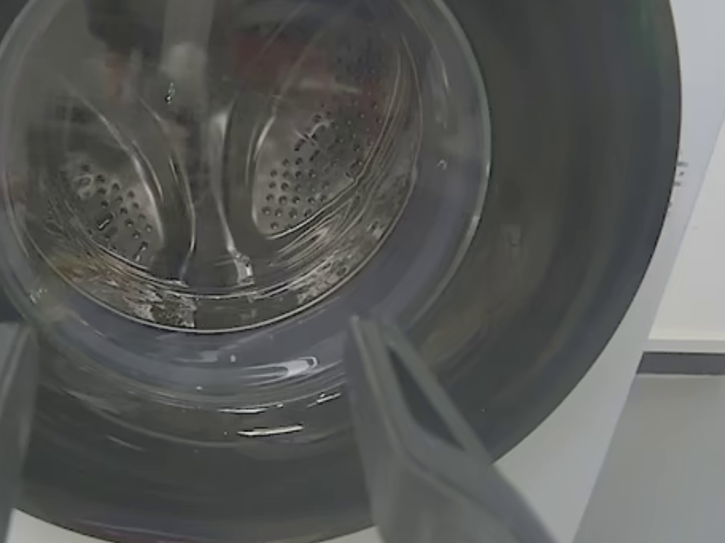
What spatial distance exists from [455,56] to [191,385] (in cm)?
26.7

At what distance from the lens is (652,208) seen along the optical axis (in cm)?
47.7

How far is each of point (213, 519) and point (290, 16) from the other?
31.9 cm

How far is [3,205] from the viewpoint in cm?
44.6

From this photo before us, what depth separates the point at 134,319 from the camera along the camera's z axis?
0.518 meters

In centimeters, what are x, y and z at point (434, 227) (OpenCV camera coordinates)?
(4.4, -2.8, 51.6)

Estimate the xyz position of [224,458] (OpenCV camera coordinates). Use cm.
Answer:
(-8.9, 12.1, 49.3)

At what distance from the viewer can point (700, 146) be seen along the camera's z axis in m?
0.521

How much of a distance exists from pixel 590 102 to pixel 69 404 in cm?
35.2

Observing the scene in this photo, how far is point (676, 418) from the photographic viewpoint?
50.00 inches

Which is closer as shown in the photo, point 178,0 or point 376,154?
point 178,0

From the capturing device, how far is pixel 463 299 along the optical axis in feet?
1.648

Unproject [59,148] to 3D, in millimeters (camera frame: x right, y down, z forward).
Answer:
(-185, -76, 454)

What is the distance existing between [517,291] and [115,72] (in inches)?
10.86

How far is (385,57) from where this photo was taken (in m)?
0.468

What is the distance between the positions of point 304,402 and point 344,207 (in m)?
0.132

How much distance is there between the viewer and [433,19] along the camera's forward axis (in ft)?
1.452

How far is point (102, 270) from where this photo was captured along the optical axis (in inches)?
19.80

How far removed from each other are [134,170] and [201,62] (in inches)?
3.19
